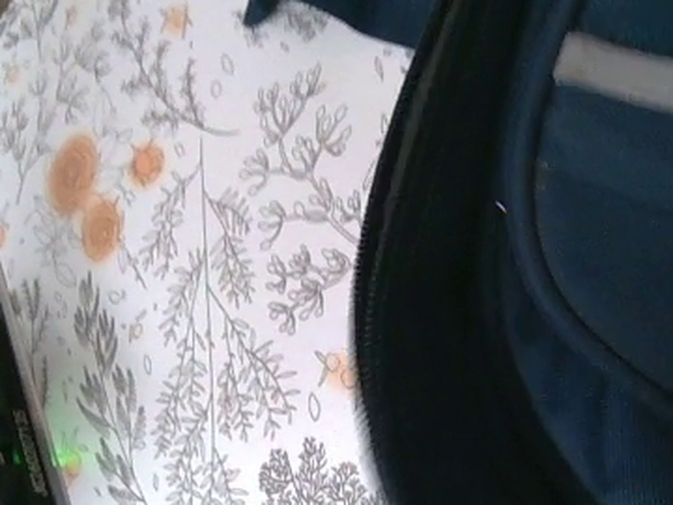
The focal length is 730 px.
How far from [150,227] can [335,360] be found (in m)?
0.119

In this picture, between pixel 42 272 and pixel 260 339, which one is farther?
pixel 42 272

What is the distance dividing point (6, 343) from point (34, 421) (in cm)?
4.7

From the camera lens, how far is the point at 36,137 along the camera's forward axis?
395mm

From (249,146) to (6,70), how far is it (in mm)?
210

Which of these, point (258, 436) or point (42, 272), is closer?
point (258, 436)

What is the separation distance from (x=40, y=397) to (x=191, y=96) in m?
0.157

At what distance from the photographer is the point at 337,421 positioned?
243mm

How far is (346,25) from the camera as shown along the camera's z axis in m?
0.276

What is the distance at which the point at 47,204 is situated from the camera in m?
0.376

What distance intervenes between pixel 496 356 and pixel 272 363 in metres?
0.136

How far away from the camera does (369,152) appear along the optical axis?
0.258 m

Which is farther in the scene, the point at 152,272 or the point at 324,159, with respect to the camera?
the point at 152,272

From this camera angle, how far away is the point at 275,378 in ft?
0.866

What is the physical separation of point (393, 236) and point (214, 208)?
17.9cm

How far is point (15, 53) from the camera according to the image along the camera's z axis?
42.6 centimetres

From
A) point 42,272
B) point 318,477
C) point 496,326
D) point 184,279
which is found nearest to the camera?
point 496,326

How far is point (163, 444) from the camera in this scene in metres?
0.293

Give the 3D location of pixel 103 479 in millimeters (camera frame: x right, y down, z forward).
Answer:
(-97, 95, 310)

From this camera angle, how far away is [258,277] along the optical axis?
0.278 meters

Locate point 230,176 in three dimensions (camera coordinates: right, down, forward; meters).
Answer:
(-0.042, -0.030, 0.299)

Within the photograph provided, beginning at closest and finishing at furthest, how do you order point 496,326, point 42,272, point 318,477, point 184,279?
1. point 496,326
2. point 318,477
3. point 184,279
4. point 42,272

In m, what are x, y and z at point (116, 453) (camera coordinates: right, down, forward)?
(-0.091, 0.084, 0.308)
